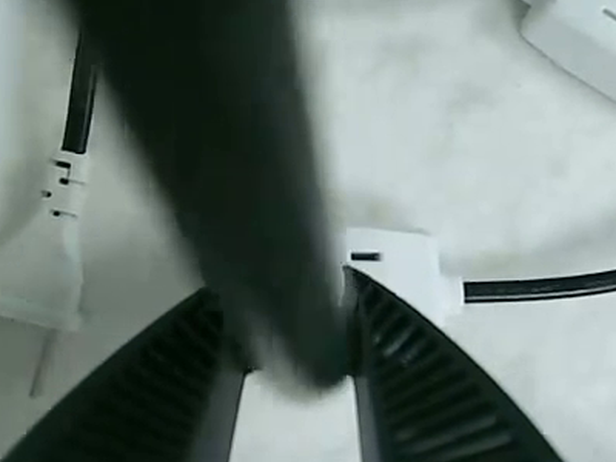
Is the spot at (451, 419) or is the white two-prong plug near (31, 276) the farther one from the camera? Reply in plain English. The white two-prong plug near (31, 276) is further away.
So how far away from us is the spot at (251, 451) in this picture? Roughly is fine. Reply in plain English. Close to 17 cm.
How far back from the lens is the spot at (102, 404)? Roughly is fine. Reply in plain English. Estimated at 9 cm.
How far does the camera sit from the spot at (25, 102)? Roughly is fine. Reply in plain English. Maybe 17 cm.
